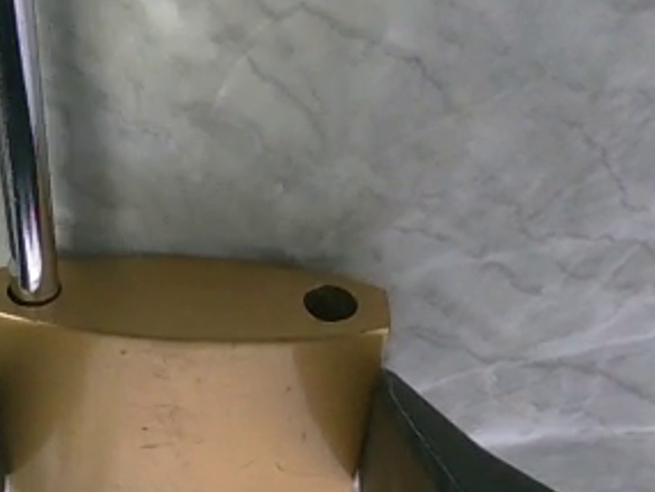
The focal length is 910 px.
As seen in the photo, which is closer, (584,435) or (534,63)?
(534,63)

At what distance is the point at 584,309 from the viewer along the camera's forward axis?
0.471 ft

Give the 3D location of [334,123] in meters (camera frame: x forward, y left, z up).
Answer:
(0.119, -0.001, 0.016)

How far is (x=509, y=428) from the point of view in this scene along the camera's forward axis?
0.526 feet

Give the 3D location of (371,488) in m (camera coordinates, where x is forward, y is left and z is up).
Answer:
(0.127, -0.006, -0.034)

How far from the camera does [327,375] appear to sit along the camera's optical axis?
0.415 ft

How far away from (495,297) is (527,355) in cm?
1.4

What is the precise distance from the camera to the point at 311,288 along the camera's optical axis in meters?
0.129

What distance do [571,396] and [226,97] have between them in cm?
8.0

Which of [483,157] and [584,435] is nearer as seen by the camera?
[483,157]

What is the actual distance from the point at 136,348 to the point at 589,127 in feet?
0.217

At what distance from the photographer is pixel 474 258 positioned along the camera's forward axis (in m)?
0.136

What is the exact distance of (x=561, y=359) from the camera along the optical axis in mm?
150

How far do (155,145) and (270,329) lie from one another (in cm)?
2.9

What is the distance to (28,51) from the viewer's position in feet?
0.338

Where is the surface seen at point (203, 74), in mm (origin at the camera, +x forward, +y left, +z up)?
(114, 16, 22)

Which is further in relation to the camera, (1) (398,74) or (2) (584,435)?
(2) (584,435)

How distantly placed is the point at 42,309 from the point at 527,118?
0.069m

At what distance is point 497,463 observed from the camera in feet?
0.333

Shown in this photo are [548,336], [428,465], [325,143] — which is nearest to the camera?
[428,465]

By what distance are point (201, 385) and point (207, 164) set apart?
1.19 inches

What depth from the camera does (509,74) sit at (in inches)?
4.61

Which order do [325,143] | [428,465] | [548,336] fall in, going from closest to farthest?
[428,465] → [325,143] → [548,336]
